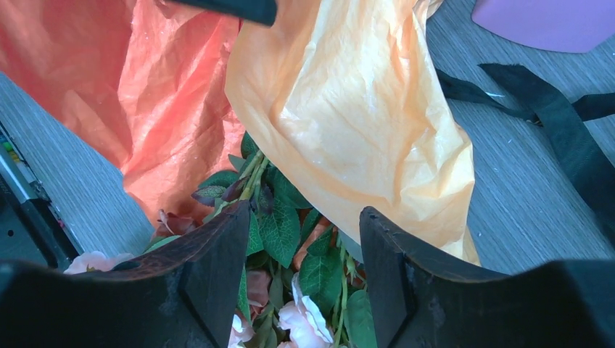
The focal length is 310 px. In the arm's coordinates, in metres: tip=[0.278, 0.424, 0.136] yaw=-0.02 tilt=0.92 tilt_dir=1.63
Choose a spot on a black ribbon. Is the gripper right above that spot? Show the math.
Black ribbon: pixel (586, 166)
Where the gripper would land: (312, 204)
Offset right in the picture ≈ 0.192 m
Offset up in the picture ≈ 0.026 m
Picture right, in the arm's axes = (cos(yaw), sin(yaw)) = (cos(-0.02), sin(-0.02)) = (1.000, -0.020)
Picture up, in the arm's axes = (-sin(yaw), cos(yaw)) = (0.020, 1.000)
Move = offset right · picture right + offset up · picture up = 0.192 · (1.000, -0.020) + 0.026 · (0.020, 1.000) = (0.193, 0.022) m
Goal = tip + move = (0.278, 0.424) + (0.193, 0.022) = (0.471, 0.446) m
Length of the move = √(0.193² + 0.022²) = 0.194 m
Lined up (within 0.02 m)? 0.194 ≥ 0.02, so no
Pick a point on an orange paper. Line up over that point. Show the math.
Orange paper: pixel (333, 90)
Where the gripper would land: (312, 204)
Offset right in the picture ≈ 0.012 m
Offset up in the picture ≈ 0.077 m
Picture right, in the arm's axes = (cos(yaw), sin(yaw)) = (cos(-0.02), sin(-0.02)) = (1.000, -0.020)
Picture up, in the arm's axes = (-sin(yaw), cos(yaw)) = (0.020, 1.000)
Move = offset right · picture right + offset up · picture up = 0.012 · (1.000, -0.020) + 0.077 · (0.020, 1.000) = (0.014, 0.077) m
Goal = tip + move = (0.278, 0.424) + (0.014, 0.077) = (0.292, 0.501) m
Length of the move = √(0.014² + 0.077²) = 0.078 m
Already lined up (within 0.02 m)? 0.078 ≥ 0.02, so no
